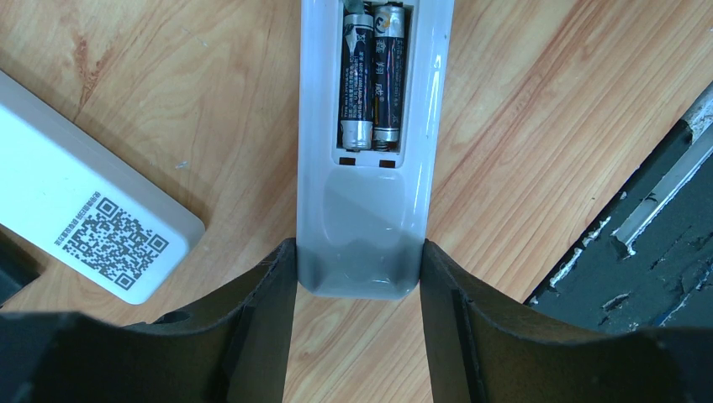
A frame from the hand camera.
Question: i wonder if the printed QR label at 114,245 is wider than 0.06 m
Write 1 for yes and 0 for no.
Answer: 0

